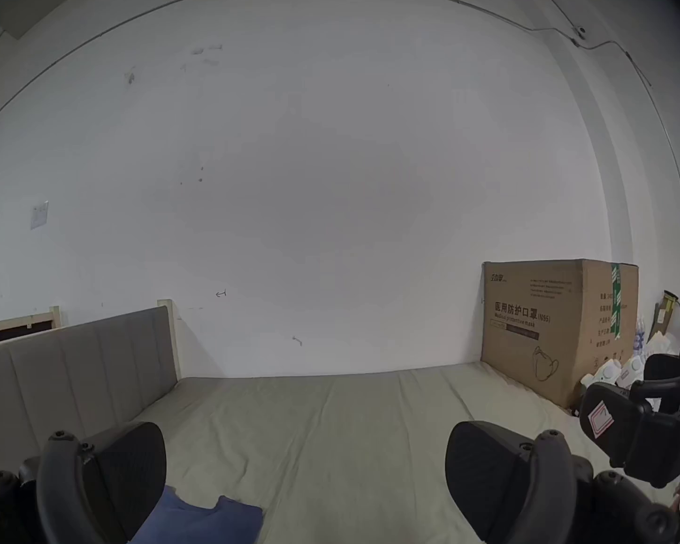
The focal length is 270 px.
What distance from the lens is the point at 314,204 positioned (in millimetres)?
1159

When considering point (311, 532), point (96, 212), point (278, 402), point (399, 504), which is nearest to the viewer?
point (311, 532)

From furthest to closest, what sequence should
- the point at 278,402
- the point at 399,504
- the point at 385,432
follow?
1. the point at 278,402
2. the point at 385,432
3. the point at 399,504

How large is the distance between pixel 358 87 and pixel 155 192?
115.8 cm

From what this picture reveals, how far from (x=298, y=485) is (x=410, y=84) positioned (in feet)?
5.686

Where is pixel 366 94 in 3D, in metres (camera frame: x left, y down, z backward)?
(-0.162, -0.919, -1.196)

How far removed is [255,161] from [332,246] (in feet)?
1.770

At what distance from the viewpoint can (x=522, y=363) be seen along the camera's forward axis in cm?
91.5

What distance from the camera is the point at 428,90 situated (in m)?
1.220

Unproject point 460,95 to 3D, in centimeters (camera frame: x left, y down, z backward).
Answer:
(-70.4, -100.8, -123.3)

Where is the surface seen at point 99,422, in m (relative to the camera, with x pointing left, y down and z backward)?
(0.683, 0.419, -0.461)

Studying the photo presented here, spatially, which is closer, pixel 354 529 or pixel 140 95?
pixel 354 529

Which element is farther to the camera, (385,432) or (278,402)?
(278,402)

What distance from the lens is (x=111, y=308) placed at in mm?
1035

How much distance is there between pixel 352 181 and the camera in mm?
1176

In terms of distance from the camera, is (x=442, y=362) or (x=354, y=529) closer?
(x=354, y=529)

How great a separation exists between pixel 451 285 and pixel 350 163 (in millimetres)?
735

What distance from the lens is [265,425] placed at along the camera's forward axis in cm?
68.4

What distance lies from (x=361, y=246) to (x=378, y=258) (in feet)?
0.307

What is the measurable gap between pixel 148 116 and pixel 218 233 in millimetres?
878

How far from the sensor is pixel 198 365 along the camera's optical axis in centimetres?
108.4

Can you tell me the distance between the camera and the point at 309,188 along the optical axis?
1.158m

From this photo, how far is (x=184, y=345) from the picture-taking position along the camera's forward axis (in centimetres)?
107.9
